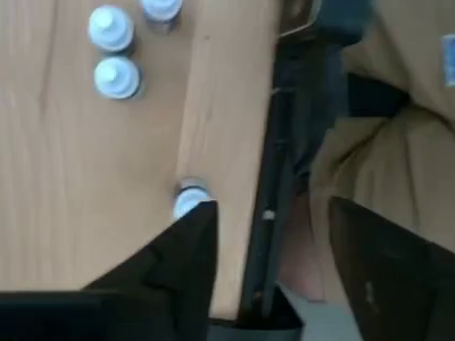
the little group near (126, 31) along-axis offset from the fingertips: 6.3 centimeters
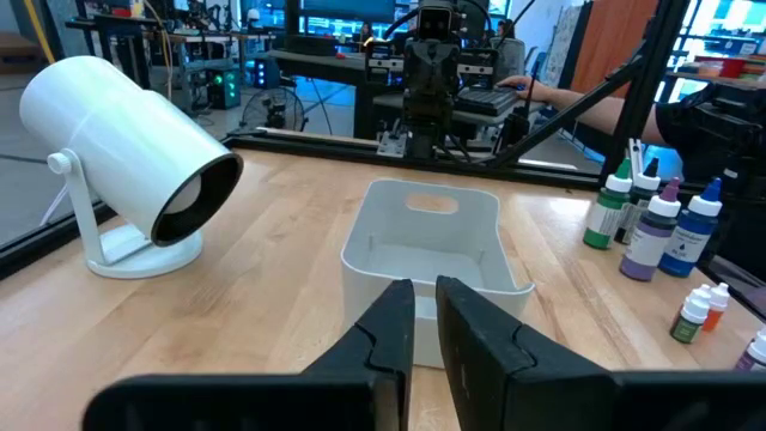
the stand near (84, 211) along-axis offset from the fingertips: 21.6 centimeters
